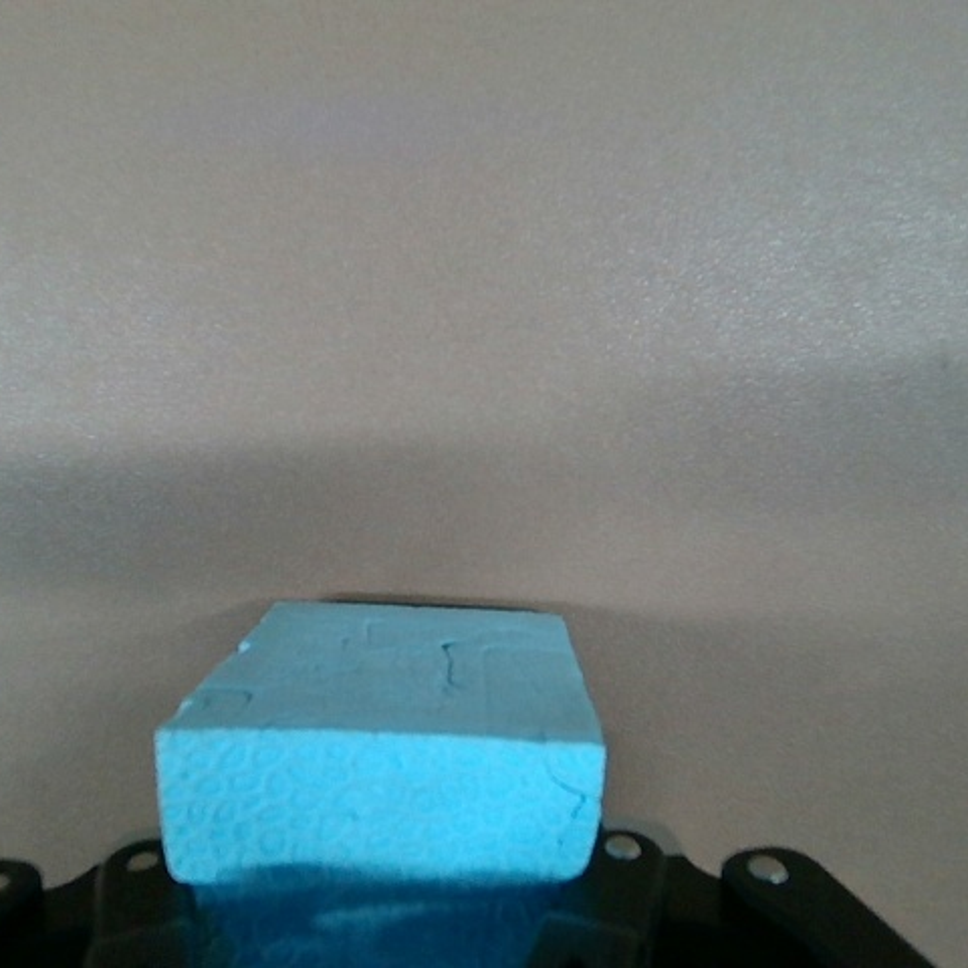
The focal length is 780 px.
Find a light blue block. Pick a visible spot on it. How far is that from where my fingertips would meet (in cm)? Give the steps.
Where the fingertips would meet: at (407, 771), depth ≈ 16.4 cm
Light blue block: at (370, 741), depth ≈ 10.1 cm
Forward = object depth − fingertip depth = 10.1 − 16.4 = -6.3 cm
Right of the fingertips ≈ -0.1 cm
Down from the fingertips ≈ -2.7 cm
Distance = √(forward² + right² + down²) = √((-6.3)² + (-0.1)² + (-2.7)²) = 6.9 cm
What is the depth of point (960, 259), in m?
0.16
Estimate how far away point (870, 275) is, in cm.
16.0
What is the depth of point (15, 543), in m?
0.17
